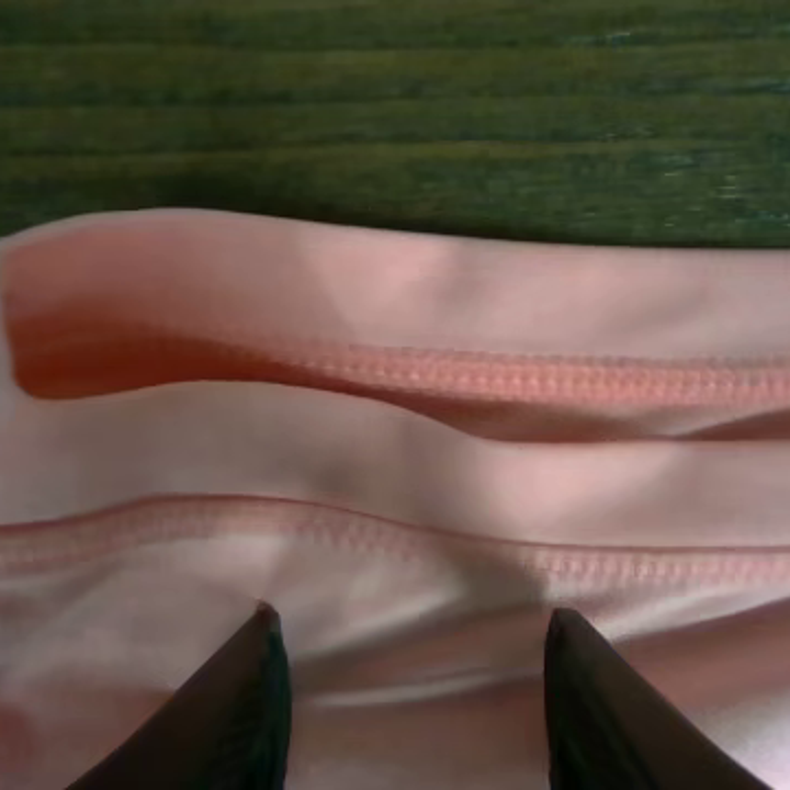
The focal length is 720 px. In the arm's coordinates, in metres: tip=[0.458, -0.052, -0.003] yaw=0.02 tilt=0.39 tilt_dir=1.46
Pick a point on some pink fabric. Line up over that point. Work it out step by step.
Pink fabric: pixel (411, 435)
Going straight down, the gripper lands at: (414, 648)
Error right in the picture ~ 0.000 m
Error up in the picture ~ 0.029 m
Picture right, in the arm's axes = (cos(yaw), sin(yaw)) = (cos(0.02), sin(0.02)) = (1.000, 0.020)
Picture up, in the arm's axes = (-sin(yaw), cos(yaw)) = (-0.020, 1.000)
Move = error right * picture right + error up * picture up = 0.000 * (1.000, 0.020) + 0.029 * (-0.020, 1.000) = (-0.001, 0.029) m
Goal = tip + move = (0.458, -0.052) + (-0.001, 0.029) = (0.457, -0.023) m
Length of the move = sqrt((-0.001)**2 + 0.029**2) = 0.029 m
Already lined up (within 0.02 m)? 0.029 >= 0.02, so no
